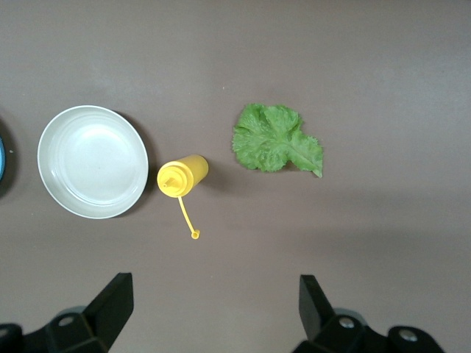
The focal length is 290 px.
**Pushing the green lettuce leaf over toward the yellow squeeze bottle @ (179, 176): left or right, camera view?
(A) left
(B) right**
A

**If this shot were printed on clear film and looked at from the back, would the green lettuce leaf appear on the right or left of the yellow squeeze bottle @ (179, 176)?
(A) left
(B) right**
A

